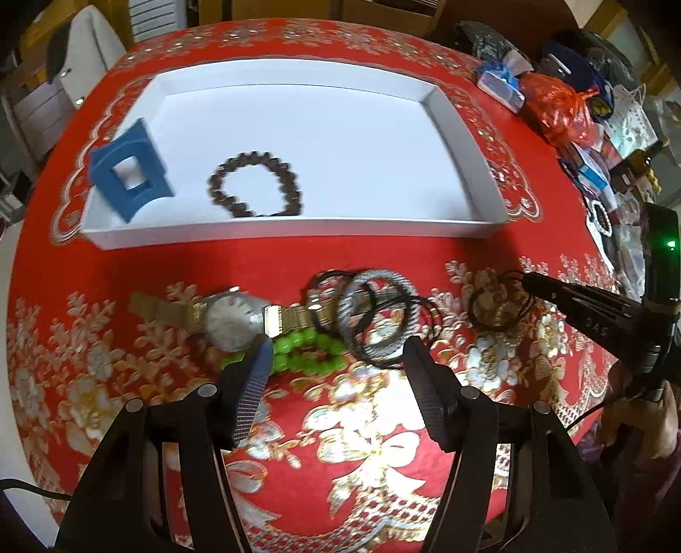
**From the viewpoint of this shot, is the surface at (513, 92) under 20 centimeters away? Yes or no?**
no

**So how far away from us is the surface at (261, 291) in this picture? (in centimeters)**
about 16.2 centimeters

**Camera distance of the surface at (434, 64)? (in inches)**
about 14.2 inches

